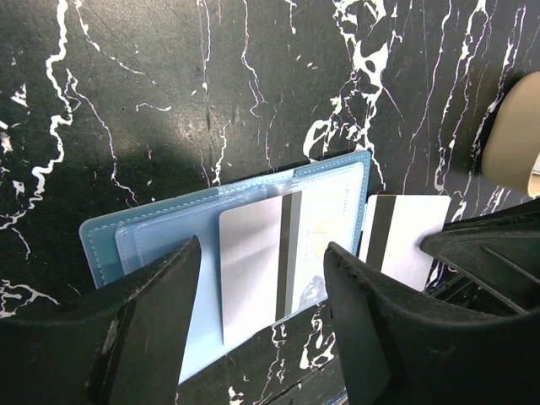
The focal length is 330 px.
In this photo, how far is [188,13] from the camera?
11.6 cm

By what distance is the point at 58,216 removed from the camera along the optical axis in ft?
0.389

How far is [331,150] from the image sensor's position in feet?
0.606

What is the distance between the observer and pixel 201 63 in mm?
126

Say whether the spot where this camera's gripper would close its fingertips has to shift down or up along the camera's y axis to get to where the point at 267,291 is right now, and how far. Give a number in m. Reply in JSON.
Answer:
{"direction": "down", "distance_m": 0.031}

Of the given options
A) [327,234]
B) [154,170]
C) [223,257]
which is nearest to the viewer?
[154,170]

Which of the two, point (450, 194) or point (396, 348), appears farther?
point (450, 194)

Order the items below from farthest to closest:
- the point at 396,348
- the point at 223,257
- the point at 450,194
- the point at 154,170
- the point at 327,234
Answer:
1. the point at 450,194
2. the point at 327,234
3. the point at 223,257
4. the point at 154,170
5. the point at 396,348

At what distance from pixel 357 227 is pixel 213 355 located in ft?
0.391

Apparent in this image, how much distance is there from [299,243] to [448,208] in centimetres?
18.9

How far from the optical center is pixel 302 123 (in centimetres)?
16.5

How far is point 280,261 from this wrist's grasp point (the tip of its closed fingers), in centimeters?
4.2

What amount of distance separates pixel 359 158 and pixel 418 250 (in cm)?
8.7

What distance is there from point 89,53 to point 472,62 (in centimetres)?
24.4

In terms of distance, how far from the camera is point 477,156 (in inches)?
11.56

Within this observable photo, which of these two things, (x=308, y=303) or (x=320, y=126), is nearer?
(x=320, y=126)

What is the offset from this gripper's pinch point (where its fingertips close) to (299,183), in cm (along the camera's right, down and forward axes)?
(2.0, -3.0, 2.7)

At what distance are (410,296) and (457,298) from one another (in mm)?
399

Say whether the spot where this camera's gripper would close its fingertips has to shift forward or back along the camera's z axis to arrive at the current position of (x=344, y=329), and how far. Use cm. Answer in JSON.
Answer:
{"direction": "back", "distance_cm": 4.0}

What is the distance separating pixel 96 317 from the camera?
0.063 meters

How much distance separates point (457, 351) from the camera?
0.049 metres

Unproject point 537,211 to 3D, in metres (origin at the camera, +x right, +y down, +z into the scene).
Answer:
(0.176, 0.004, 0.210)

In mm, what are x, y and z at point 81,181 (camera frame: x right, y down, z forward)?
(-66, -8, 118)

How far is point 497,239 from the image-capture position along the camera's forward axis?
209mm

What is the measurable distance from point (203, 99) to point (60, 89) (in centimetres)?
5.0

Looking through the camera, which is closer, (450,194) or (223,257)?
(223,257)

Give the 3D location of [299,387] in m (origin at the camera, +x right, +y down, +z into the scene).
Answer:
(0.031, 0.156, 0.281)
